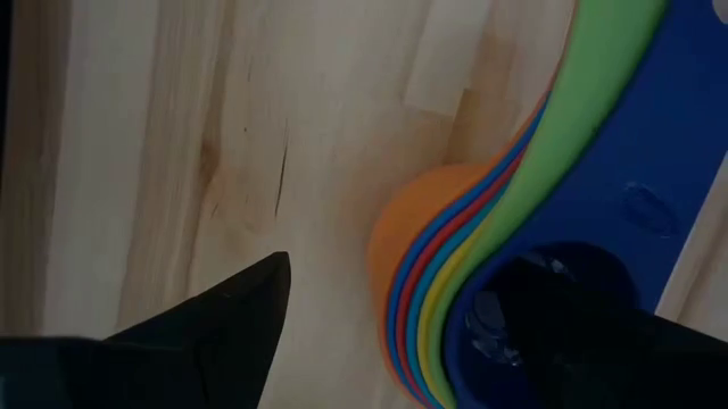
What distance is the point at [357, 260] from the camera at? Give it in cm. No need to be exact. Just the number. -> 16
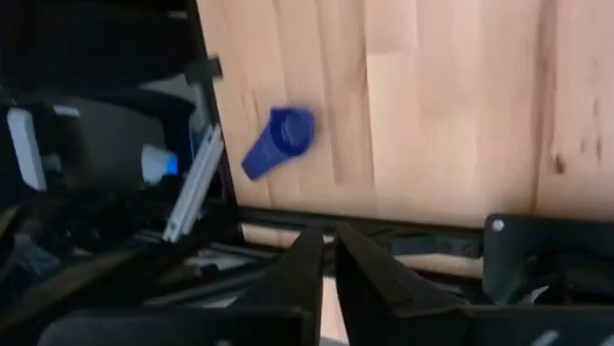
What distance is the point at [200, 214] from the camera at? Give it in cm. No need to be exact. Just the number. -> 42
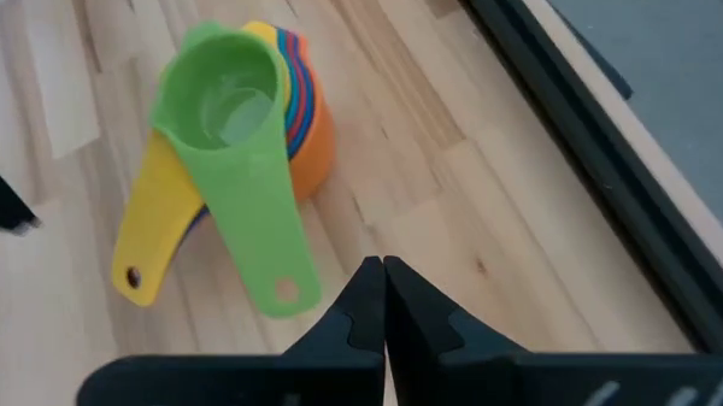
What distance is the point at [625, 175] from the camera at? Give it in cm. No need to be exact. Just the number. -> 19
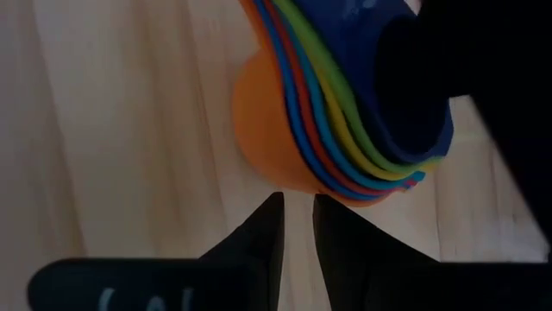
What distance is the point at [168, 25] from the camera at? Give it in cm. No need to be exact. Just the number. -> 13
